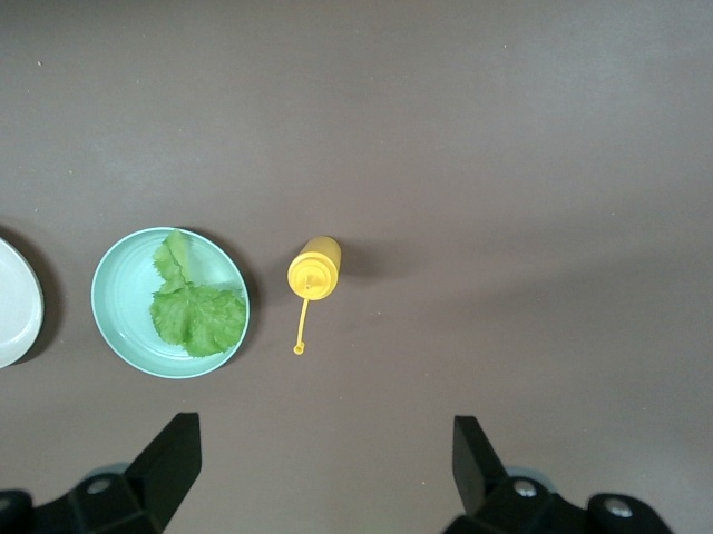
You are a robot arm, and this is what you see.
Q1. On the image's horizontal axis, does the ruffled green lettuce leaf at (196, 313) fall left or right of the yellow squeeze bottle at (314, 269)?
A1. left

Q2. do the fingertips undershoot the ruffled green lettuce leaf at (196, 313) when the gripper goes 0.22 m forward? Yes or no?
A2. yes

